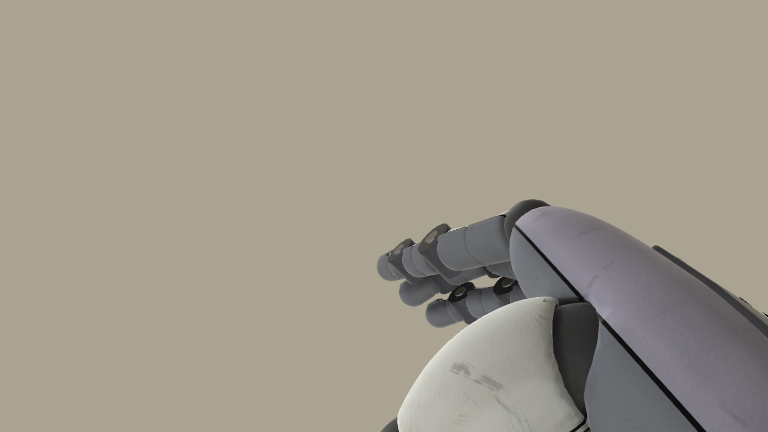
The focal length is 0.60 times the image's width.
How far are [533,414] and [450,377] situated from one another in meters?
0.014

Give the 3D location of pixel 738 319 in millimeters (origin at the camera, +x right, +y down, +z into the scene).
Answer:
(49, 14, 65)

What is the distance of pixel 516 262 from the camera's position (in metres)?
0.104

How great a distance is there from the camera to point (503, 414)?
0.074 metres

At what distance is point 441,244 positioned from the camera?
146 millimetres

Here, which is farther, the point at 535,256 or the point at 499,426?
the point at 535,256

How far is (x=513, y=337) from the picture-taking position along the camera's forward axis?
0.077m

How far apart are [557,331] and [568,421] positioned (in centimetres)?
1.3

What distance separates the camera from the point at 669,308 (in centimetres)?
6.7

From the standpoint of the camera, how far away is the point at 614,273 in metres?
0.079

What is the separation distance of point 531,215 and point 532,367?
46 mm

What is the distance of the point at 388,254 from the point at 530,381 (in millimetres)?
112

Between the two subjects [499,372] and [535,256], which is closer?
[499,372]

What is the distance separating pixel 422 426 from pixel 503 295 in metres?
0.086

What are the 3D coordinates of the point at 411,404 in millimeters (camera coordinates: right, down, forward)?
(5, 35, 86)

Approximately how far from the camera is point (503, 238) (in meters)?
0.124

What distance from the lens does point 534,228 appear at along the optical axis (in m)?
0.103

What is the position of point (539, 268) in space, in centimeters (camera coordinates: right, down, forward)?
(3.1, 1.0, 9.4)

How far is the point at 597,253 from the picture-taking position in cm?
8.5
